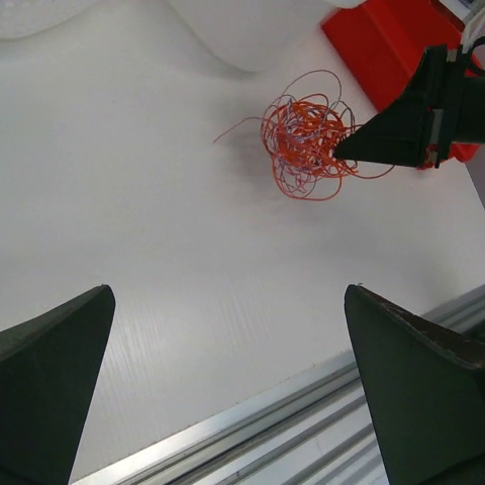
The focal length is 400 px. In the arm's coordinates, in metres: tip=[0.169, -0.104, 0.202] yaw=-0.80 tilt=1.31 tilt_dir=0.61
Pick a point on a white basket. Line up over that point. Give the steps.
White basket: pixel (3, 19)
Where the gripper would land: (85, 355)
Gap right in the picture ≈ -0.103 m
Gap up in the picture ≈ 0.249 m
Picture right, in the arm's axes = (cos(yaw), sin(yaw)) = (cos(-0.80), sin(-0.80)) = (0.697, -0.717)
Picture up, in the arm's axes = (-sin(yaw), cos(yaw)) = (0.717, 0.697)
Move = gap right * picture right + gap up * picture up = -0.103 * (0.697, -0.717) + 0.249 * (0.717, 0.697) = (0.107, 0.247) m
Target = tip + move = (0.169, -0.104) + (0.107, 0.247) = (0.276, 0.143) m
Distance to move = sqrt(0.107^2 + 0.247^2) = 0.269 m
Lined up before moving (within 0.02 m)? 0.269 >= 0.02, so no
